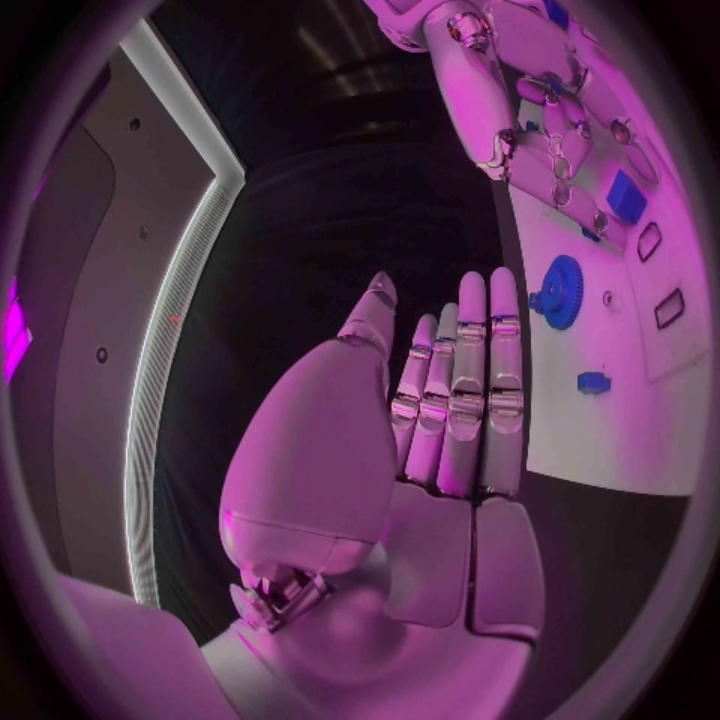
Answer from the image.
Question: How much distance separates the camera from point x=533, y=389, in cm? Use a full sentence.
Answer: From the lens, point x=533, y=389 is about 20.3 centimeters away.

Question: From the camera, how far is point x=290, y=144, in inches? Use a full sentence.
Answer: From where the picture was taken, point x=290, y=144 is about 37.8 inches away.

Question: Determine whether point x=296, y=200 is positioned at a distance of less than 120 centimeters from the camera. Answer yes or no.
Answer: yes

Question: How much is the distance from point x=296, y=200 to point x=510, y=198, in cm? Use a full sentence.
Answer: Point x=510, y=198 lies at a distance from point x=296, y=200 of about 94.8 centimeters.

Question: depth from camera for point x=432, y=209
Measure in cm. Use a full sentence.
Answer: The camera is separated from point x=432, y=209 by 63.3 centimeters.

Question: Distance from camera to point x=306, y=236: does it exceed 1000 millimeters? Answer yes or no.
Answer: no

